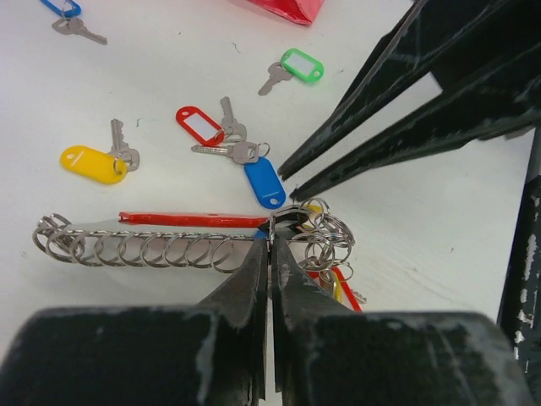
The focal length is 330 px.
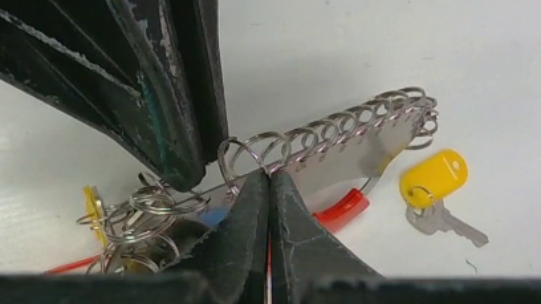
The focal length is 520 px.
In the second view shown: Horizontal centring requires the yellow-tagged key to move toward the left.
